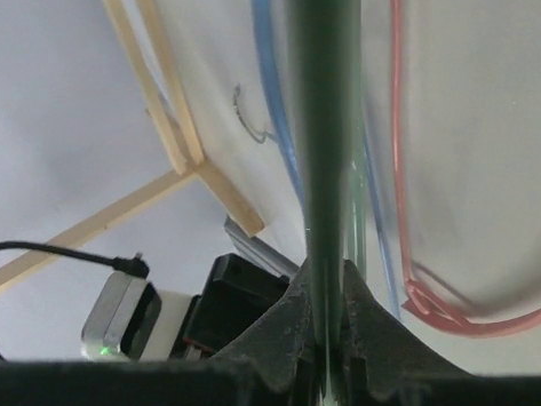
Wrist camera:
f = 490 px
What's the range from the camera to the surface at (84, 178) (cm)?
76.6 centimetres
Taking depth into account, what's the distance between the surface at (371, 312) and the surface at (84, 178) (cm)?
73.2 centimetres
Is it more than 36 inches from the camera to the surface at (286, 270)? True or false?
False
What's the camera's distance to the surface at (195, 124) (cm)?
63.6 centimetres
